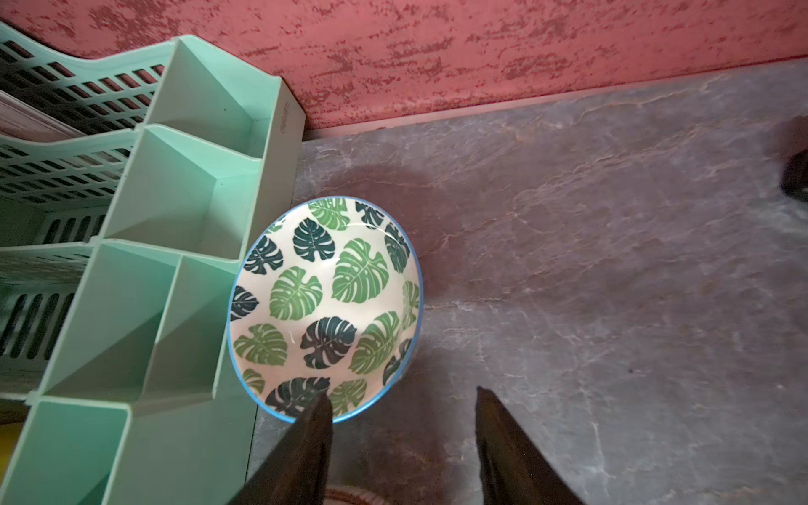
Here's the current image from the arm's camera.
displacement to the green file rack @ (175, 218), fingertip origin, gripper axes
In inches, please.
=> The green file rack @ (175, 218) is 6.7 in to the left, 0.4 in up and 5.4 in forward.
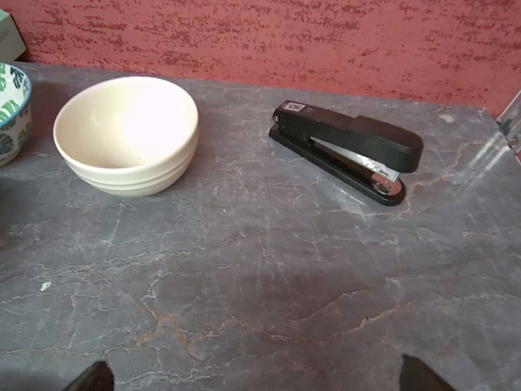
displacement to the stapler @ (346, 150), fingertip origin, gripper axes
In inches, please.
=> The stapler @ (346, 150) is 3.6 in to the right, 0.2 in up and 8.6 in forward.
